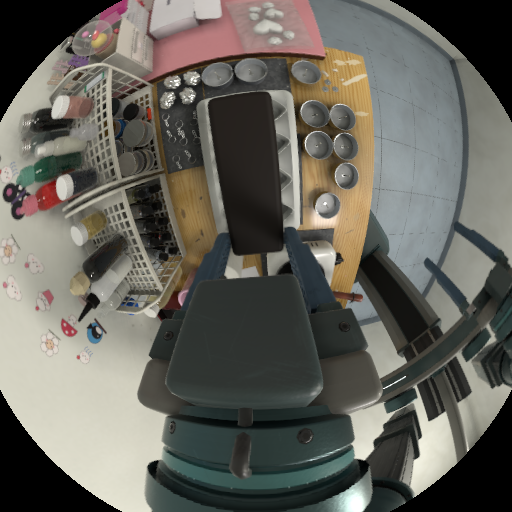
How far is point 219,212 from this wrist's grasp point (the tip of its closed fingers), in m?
0.193

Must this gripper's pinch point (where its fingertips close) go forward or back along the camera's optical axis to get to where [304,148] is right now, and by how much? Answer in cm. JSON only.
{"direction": "forward", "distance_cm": 11.1}

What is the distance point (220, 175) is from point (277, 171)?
4.6cm

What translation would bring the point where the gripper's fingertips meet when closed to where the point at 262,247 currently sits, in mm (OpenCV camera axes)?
(5, 10, -3)

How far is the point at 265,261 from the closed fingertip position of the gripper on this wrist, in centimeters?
26.0

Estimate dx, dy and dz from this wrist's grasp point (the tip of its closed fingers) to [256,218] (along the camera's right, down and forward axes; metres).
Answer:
(0.000, -0.014, -0.019)

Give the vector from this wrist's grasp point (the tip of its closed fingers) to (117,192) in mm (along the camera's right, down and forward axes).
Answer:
(-197, -72, 12)

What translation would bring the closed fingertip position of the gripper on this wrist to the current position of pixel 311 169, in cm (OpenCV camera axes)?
(11.2, -15.7, 14.3)

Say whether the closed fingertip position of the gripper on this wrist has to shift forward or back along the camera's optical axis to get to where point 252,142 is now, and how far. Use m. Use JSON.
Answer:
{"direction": "back", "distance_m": 0.053}

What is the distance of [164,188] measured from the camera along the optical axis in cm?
31.0

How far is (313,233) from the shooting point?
0.384 meters

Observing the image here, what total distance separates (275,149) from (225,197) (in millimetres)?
57

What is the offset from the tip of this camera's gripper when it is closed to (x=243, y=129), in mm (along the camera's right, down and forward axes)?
(-10, -79, -59)

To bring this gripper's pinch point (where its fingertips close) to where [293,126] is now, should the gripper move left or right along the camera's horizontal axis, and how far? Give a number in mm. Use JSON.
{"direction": "right", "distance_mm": 65}

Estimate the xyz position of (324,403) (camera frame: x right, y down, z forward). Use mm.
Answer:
(19, 40, 33)

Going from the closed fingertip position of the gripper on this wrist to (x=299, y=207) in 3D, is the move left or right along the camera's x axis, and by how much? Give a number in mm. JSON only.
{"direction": "right", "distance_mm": 85}

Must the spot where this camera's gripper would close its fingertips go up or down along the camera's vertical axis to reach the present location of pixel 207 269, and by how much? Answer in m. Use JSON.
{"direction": "down", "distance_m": 0.027}

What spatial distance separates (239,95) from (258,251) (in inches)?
5.55

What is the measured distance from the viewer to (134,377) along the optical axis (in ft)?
0.919

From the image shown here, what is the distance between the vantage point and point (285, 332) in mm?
34
